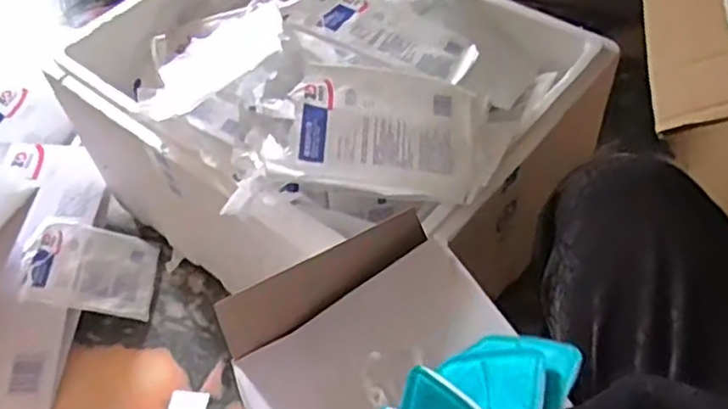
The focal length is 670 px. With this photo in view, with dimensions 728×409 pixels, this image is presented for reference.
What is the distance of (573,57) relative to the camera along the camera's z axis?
2.539ft

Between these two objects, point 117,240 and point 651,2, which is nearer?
point 651,2

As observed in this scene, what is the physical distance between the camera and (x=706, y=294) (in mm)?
399

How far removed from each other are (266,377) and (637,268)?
26.8 cm

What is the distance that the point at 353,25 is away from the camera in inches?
26.85

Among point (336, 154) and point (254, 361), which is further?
point (336, 154)

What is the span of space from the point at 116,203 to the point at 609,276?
81.9cm

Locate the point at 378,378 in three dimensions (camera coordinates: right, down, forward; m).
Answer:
(0.010, 0.122, 0.469)

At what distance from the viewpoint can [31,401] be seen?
87.4 cm

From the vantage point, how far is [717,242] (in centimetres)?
43.1

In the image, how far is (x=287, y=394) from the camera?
0.480 meters

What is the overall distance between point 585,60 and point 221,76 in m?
0.405

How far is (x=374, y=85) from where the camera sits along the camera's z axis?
0.634m

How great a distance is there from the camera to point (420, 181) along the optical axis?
0.599 metres

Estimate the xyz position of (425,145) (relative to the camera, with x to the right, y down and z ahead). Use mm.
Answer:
(57, -54, 614)

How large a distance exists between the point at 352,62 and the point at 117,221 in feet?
1.809

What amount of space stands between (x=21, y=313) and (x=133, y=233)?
203 mm

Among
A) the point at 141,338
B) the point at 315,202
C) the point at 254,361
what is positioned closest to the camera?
the point at 254,361

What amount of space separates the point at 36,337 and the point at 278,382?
55.2 cm

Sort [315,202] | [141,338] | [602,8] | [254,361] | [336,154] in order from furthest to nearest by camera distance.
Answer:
[602,8] → [141,338] → [315,202] → [336,154] → [254,361]

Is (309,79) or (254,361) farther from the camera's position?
(309,79)

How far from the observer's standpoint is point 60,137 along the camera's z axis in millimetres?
1115

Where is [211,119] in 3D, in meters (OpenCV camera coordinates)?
(-0.174, -0.097, 0.761)
